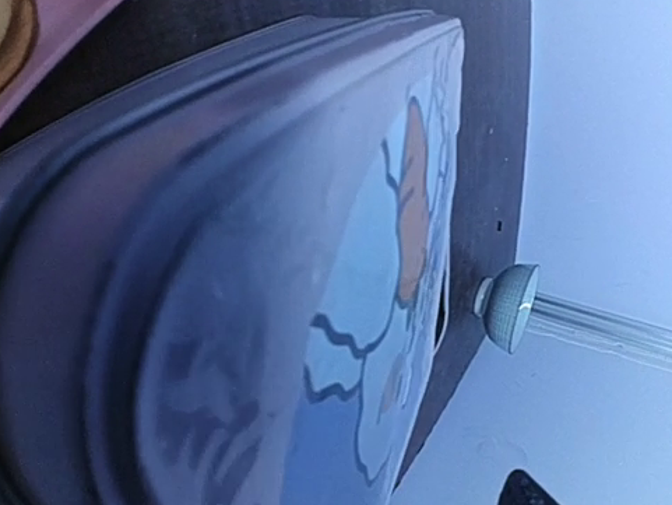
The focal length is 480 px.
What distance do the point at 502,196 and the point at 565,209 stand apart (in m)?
0.176

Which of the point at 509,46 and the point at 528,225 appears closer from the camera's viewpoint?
the point at 509,46

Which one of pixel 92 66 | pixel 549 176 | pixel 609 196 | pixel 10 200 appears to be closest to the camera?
pixel 10 200

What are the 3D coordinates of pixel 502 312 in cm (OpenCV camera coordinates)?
(18.3, 6.7, 50.0)

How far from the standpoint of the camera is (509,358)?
2.294 feet

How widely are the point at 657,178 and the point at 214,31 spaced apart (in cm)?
60.5

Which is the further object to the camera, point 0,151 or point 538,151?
point 538,151

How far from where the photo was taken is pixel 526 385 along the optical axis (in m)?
0.652

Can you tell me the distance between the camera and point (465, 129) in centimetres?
37.4

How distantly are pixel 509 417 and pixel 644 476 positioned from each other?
21.6 cm

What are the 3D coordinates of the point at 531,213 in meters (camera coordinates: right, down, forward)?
(0.297, -0.059, 0.677)

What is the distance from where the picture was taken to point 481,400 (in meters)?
0.644

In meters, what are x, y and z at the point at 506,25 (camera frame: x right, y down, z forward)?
(0.166, -0.223, 0.410)

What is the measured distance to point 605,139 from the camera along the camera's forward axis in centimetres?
54.6

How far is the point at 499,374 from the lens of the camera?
0.679 m

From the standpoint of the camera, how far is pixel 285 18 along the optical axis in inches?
6.98

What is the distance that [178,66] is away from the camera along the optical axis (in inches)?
5.61

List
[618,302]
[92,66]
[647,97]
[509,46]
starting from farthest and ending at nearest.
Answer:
1. [618,302]
2. [647,97]
3. [509,46]
4. [92,66]

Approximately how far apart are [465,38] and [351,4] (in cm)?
16.1

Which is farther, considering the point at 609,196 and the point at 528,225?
the point at 528,225

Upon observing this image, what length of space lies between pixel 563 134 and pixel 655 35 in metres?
0.190

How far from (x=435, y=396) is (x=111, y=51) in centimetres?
48.5

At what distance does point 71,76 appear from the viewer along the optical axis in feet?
0.373
